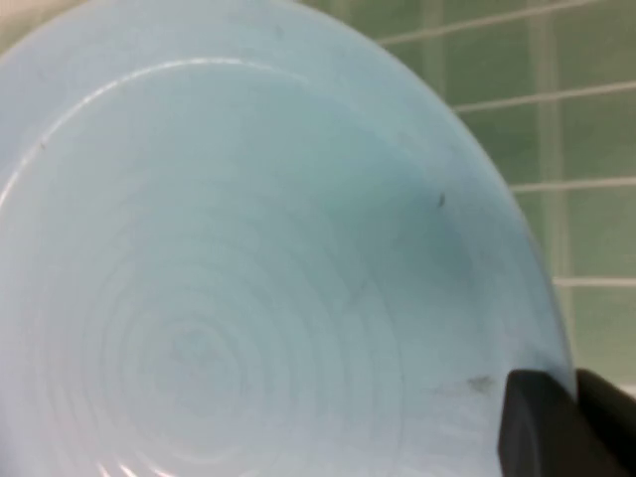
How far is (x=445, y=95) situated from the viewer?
0.260 m

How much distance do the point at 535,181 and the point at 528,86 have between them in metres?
0.040

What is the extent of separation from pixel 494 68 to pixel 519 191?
0.055 m

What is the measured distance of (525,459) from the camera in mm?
97

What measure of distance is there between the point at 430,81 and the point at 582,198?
82 millimetres

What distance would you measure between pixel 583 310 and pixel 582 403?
0.422ft

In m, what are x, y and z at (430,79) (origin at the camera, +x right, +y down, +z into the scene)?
(0.053, -0.073, 0.264)

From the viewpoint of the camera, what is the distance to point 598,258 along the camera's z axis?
0.219 metres

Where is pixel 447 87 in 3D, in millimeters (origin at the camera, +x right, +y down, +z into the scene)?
(59, -68, 261)

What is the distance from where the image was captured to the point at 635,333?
0.210 m

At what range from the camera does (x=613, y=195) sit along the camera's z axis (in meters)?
0.220

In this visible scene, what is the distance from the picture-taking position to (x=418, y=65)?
26.7 cm

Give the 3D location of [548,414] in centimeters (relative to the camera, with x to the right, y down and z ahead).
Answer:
(3.7, 2.6, 9.3)

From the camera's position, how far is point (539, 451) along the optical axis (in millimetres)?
84

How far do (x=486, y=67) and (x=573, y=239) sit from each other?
8.3 centimetres

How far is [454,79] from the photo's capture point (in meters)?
0.260

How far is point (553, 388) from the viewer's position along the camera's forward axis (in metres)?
0.103
